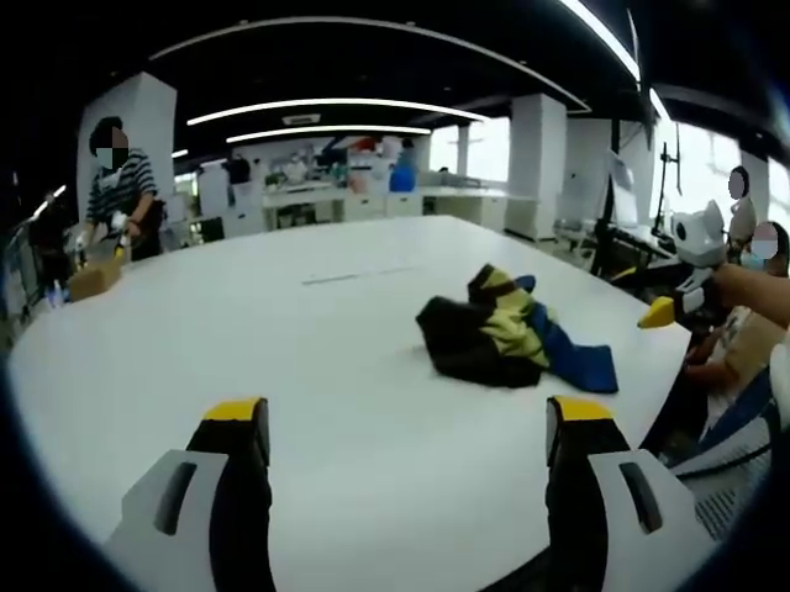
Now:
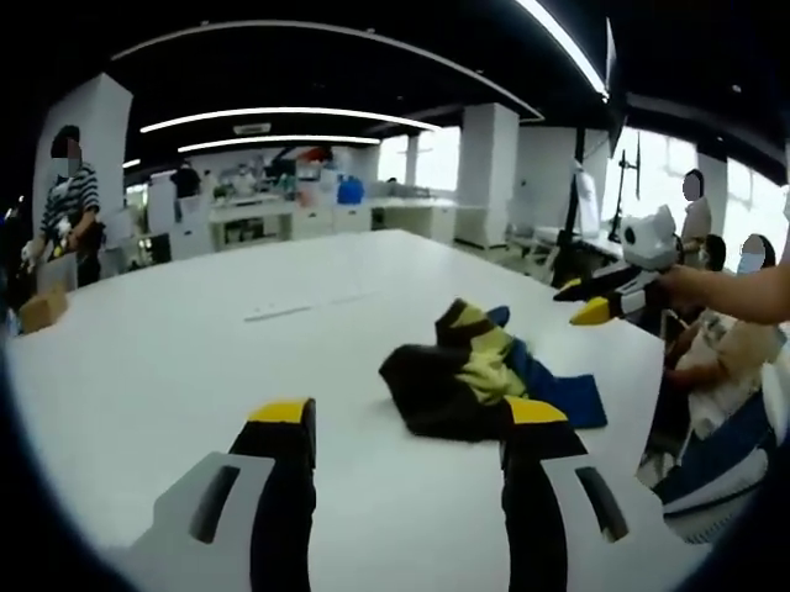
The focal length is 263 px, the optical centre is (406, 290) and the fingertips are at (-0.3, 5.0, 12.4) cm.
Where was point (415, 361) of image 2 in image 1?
[446, 311]
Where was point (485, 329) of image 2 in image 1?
[509, 290]
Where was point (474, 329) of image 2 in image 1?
[500, 290]
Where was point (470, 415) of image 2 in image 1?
[490, 361]
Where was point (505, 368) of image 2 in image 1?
[525, 324]
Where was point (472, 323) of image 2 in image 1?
[498, 285]
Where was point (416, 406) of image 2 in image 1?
[443, 351]
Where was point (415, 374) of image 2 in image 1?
[445, 323]
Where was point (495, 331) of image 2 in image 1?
[518, 292]
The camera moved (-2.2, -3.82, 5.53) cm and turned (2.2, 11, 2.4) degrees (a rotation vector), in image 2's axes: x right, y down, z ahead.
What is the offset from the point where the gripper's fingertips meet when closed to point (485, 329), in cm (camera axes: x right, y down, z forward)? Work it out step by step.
In image 1: (509, 290)
Lens distortion: too large to triangulate
Depth by eye ≈ 30.6 cm
Right of the camera ≈ 9.7 cm
Down from the camera ≈ 4.8 cm
Offset = (right, down, depth) - fingertips = (9.7, 4.8, 30.6) - (-0.3, 5.0, 12.4) = (10.0, -0.2, 18.2) cm
Would the fingertips close on that exact spot? no
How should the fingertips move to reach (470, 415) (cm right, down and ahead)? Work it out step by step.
In image 1: (490, 361)
Lens distortion: too large to triangulate
Depth by eye ≈ 24.6 cm
Right of the camera ≈ 6.8 cm
Down from the camera ≈ 13.0 cm
Offset = (right, down, depth) - fingertips = (6.8, 13.0, 24.6) - (-0.3, 5.0, 12.4) = (7.1, 8.0, 12.2) cm
Would the fingertips close on that exact spot? no
